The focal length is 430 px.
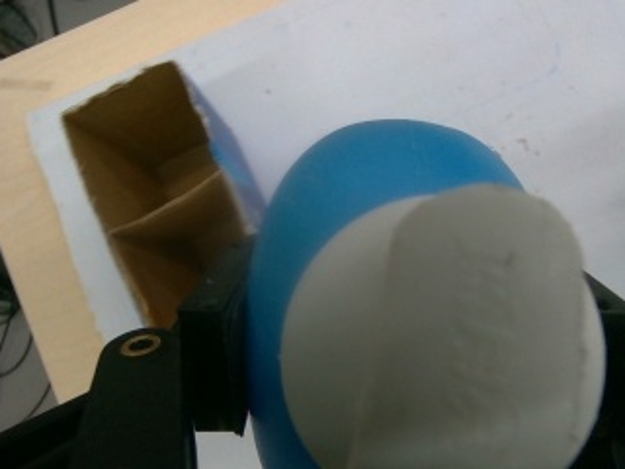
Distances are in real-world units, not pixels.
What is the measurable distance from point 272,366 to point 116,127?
1.189ft

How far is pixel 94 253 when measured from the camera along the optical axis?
504 mm

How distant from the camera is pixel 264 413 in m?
0.077

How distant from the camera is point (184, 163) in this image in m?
0.488

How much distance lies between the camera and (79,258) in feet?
1.663

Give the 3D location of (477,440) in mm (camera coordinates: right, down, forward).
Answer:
(20, 25, 50)

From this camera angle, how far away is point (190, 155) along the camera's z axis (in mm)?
487

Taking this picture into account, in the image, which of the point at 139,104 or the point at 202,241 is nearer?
the point at 139,104

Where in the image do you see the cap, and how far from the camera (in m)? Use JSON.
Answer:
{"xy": [440, 327], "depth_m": 0.051}

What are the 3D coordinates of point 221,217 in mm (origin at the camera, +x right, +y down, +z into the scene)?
(-93, -17, 444)

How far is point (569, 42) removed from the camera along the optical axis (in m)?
0.458

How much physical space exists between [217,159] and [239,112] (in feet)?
0.637

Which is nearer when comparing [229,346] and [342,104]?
[229,346]

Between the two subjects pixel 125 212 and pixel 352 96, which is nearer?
pixel 125 212

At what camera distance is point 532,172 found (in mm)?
452

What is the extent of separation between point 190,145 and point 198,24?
0.510 feet

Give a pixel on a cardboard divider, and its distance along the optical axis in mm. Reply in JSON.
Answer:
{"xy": [163, 210], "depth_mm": 323}

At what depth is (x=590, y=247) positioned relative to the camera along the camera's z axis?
1.443ft

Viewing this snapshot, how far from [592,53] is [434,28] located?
181 mm
